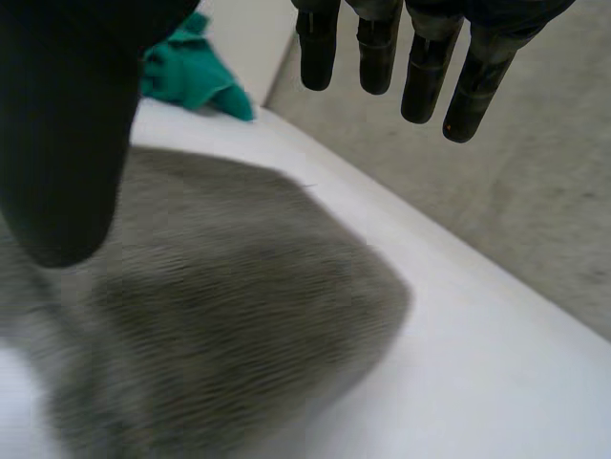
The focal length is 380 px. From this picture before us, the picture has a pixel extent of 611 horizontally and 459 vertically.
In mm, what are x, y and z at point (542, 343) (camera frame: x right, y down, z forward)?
(266, 130, 412)

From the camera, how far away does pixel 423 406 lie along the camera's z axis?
231mm

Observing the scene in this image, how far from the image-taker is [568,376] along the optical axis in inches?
14.48

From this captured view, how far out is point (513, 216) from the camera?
2.077ft

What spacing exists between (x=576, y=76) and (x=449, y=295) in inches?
17.18

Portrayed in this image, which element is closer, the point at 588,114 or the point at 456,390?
the point at 456,390

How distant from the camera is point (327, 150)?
84.7 cm

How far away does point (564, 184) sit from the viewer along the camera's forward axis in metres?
0.586

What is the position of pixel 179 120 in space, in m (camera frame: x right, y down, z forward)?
(-0.167, -0.145, 0.513)

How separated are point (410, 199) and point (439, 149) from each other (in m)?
0.109

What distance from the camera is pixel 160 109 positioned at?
0.516 m

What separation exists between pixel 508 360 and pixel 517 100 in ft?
1.540

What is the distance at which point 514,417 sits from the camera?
264 mm

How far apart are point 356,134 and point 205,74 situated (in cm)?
36.8

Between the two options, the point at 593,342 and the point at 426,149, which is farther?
the point at 426,149

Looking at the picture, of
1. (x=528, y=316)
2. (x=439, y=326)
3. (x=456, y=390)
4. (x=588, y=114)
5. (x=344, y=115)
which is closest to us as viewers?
(x=456, y=390)

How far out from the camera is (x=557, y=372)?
36.2cm
